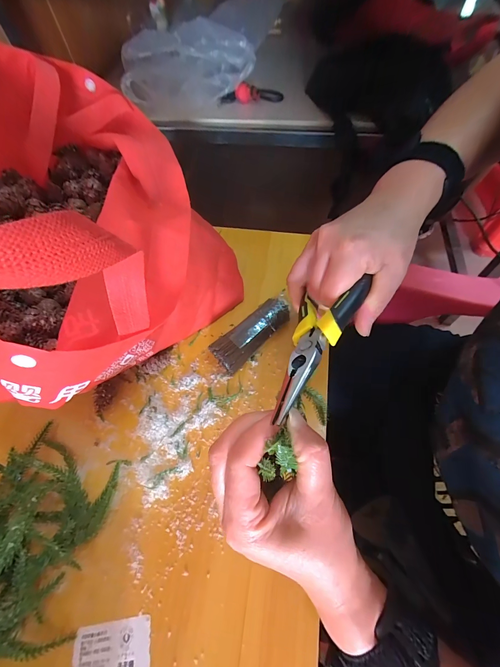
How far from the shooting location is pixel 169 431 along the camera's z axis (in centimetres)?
30.2

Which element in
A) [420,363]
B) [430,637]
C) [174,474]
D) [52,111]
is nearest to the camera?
[430,637]

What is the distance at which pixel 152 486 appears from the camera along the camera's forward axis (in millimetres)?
275

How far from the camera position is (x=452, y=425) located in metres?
0.23

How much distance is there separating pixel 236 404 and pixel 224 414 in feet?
0.05

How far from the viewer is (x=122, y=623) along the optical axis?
23.0cm

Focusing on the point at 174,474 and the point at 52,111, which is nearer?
the point at 174,474

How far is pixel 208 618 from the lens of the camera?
0.750ft

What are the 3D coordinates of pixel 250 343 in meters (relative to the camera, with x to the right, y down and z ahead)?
(0.000, 0.012, 0.332)

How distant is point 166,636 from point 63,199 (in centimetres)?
45.7

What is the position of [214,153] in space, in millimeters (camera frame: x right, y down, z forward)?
(-71, -365, 586)

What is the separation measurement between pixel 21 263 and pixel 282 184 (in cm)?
61.4

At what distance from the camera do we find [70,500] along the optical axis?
0.862 ft

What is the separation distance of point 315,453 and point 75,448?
0.26 meters

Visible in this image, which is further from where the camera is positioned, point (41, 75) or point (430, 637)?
point (41, 75)

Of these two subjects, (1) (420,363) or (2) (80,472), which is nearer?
(2) (80,472)

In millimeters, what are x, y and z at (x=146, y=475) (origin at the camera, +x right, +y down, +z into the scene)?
(-101, 138, 280)

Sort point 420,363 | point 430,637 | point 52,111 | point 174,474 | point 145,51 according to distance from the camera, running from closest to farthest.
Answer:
1. point 430,637
2. point 174,474
3. point 52,111
4. point 420,363
5. point 145,51

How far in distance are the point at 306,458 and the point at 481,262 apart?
4.282 feet

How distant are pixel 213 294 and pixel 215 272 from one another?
2.6 cm

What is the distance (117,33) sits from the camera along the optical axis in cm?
79.1

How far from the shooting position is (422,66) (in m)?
0.73

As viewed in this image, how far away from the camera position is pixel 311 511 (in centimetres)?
15.8
